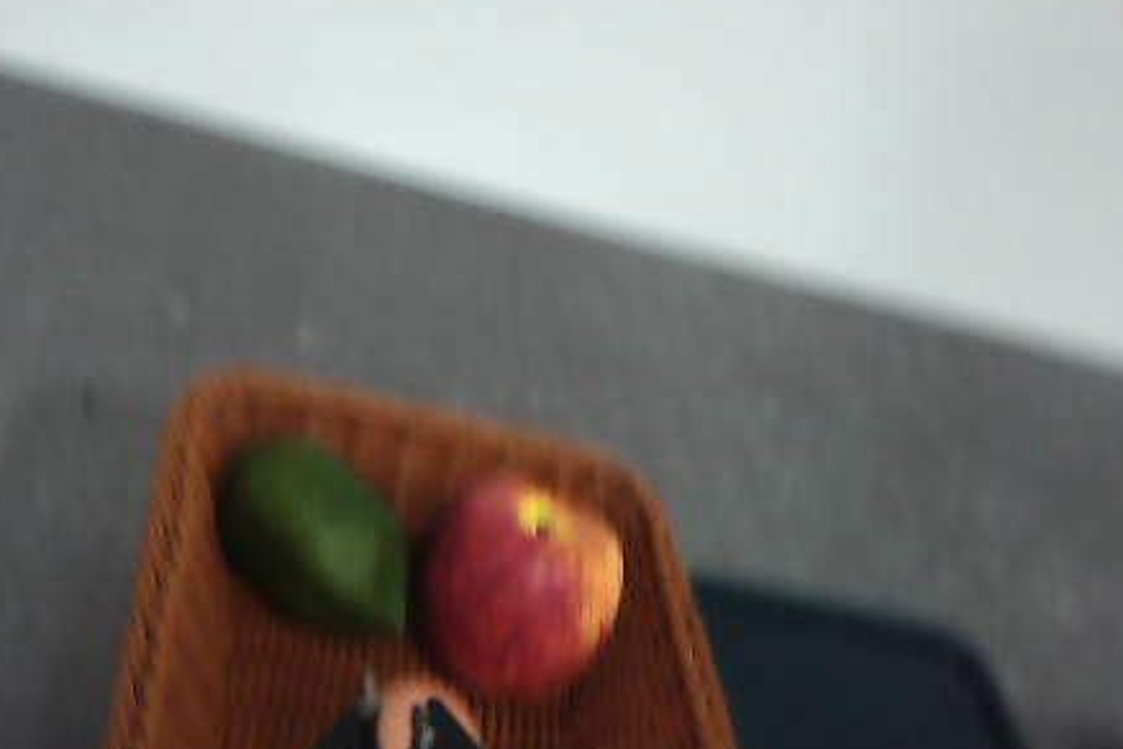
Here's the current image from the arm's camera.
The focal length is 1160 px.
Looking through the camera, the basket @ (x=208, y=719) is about 37.9 cm away.
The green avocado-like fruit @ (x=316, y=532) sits 39.9 cm from the camera.
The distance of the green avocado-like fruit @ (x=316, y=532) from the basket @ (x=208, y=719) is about 7.1 cm.
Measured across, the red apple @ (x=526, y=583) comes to 6.8 cm.
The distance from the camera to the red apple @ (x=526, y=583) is 38.8 cm.
